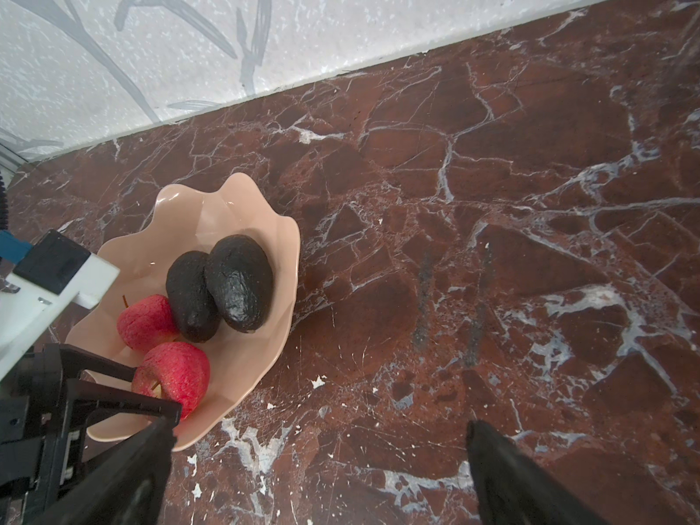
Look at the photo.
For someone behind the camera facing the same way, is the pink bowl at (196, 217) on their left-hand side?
Yes.

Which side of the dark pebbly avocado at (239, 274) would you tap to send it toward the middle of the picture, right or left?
Left.

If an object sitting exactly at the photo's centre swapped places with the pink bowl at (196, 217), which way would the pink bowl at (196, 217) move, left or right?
Right.

